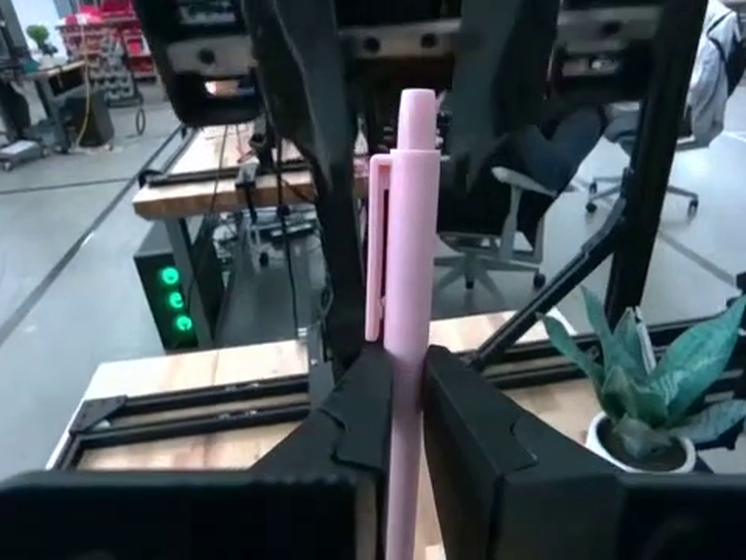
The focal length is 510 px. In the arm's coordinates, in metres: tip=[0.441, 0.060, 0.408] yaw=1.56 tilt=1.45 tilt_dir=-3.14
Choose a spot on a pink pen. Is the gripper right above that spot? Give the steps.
Pink pen: at (407, 280)
Where the gripper would land: (415, 372)
Gap right in the picture ≈ 0.000 m
Gap up in the picture ≈ 0.001 m
Picture right, in the arm's axes = (cos(yaw), sin(yaw)) = (cos(1.56), sin(1.56)) = (0.011, 1.000)
Picture up, in the arm's axes = (-sin(yaw), cos(yaw)) = (-1.000, 0.011)
Move = gap right × picture right + gap up × picture up = 0.000 × (0.011, 1.000) + 0.001 × (-1.000, 0.011) = (-0.001, 0.000) m
New position = tip + move = (0.441, 0.060) + (-0.001, 0.000) = (0.440, 0.060) m
Distance to move = √((-0.001)² + 0.000²) = 0.001 m
Lined up (within 0.02 m)? 0.001 < 0.02, so yes
